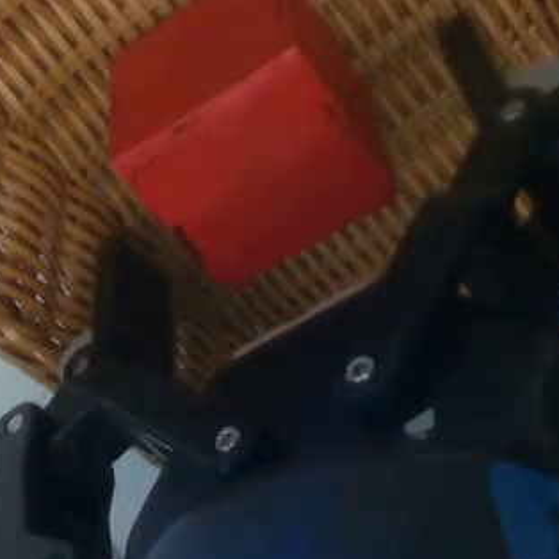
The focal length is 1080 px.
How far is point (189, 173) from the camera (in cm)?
23.7
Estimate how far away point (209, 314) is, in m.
0.329
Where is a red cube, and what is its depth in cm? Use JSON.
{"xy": [246, 137], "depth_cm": 23.1}
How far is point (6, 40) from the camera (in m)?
0.275
